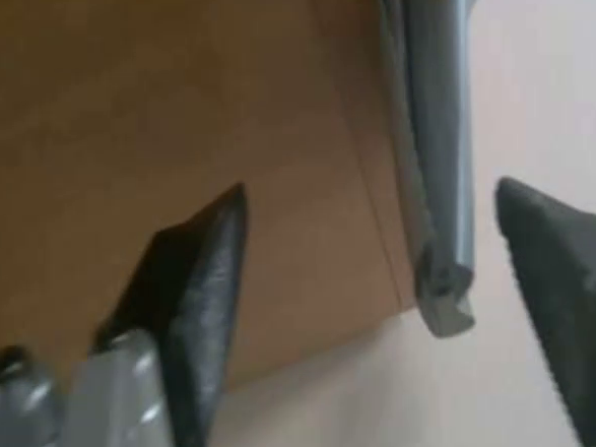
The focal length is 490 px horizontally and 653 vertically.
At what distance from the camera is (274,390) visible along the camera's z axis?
394 millimetres

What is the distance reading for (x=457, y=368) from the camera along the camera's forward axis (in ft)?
1.178

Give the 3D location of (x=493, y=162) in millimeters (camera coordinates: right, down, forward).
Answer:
(156, -37, 381)

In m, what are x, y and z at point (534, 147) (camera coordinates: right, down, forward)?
(0.186, -0.045, 0.374)

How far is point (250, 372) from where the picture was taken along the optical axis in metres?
0.372

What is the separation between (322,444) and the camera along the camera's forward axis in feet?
1.233

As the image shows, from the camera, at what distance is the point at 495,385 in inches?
13.69

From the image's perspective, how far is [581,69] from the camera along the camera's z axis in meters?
0.377

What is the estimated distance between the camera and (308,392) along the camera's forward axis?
0.386 metres

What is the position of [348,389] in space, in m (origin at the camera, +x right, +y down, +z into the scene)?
(0.039, 0.095, 0.379)

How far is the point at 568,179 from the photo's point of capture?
0.361 metres

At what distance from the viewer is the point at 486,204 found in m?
0.372
